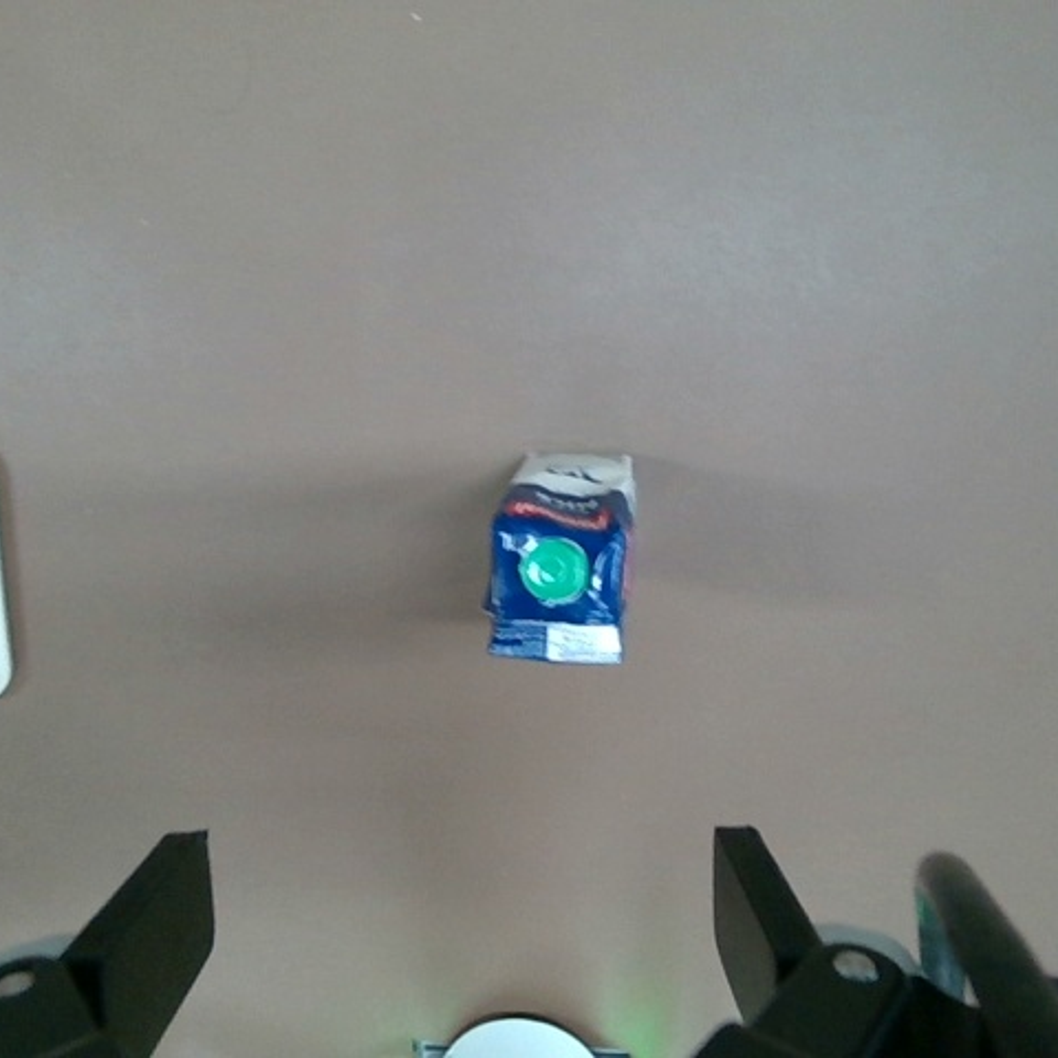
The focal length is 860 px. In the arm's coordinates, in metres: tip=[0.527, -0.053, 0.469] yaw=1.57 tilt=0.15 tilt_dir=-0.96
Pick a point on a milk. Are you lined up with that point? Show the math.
Milk: at (558, 563)
Going straight down, the gripper lands at: (559, 542)
Gap right in the picture: about 0.000 m
Gap up in the picture: about -0.010 m
Picture right, in the arm's axes = (cos(yaw), sin(yaw)) = (cos(1.57), sin(1.57)) = (0.001, 1.000)
Picture up, in the arm's axes = (-sin(yaw), cos(yaw)) = (-1.000, 0.001)
Move = gap right * picture right + gap up * picture up = 0.000 * (0.001, 1.000) + (-0.010) * (-1.000, 0.001) = (0.010, 0.000) m
Target = tip + move = (0.527, -0.053) + (0.010, 0.000) = (0.537, -0.053) m
Length of the move = sqrt(0.010^2 + 0.000^2) = 0.010 m
Lined up (within 0.02 m)? 0.010 < 0.02, so yes
